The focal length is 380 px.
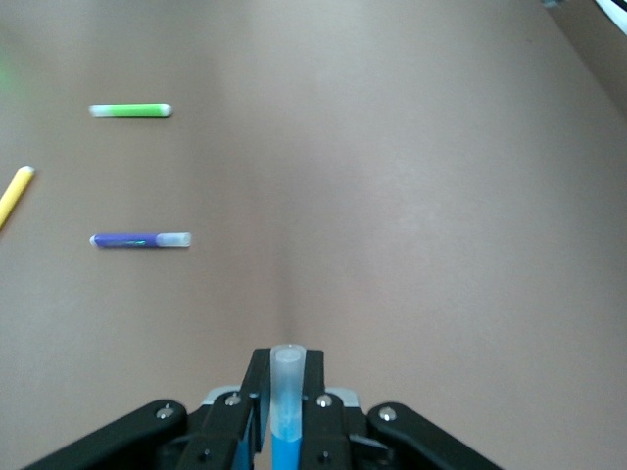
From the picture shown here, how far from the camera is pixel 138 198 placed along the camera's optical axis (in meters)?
0.466

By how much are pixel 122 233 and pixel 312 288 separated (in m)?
0.246

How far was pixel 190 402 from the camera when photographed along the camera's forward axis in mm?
358

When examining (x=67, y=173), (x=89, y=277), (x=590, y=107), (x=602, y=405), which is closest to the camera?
(x=602, y=405)

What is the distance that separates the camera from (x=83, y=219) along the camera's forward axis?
47.9 centimetres

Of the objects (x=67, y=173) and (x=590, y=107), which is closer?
(x=590, y=107)

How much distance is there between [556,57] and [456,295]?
0.265 meters

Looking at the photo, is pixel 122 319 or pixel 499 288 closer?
pixel 499 288

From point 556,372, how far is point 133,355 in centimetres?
38.9

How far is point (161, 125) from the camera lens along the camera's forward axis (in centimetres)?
49.9

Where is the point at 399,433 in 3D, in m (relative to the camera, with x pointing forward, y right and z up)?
(0.102, 0.022, -0.053)

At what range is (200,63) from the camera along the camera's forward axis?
1.711 feet

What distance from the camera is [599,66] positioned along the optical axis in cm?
36.1

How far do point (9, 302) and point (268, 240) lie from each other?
34.8cm

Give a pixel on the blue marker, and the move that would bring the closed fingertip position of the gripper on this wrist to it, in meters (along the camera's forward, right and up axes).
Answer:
(286, 401), offset (-0.013, -0.001, -0.006)

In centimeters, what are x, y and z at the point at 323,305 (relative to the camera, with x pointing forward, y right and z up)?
(35.6, 0.7, -6.5)

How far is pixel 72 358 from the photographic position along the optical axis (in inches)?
16.23

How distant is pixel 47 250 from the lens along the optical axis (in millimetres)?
479
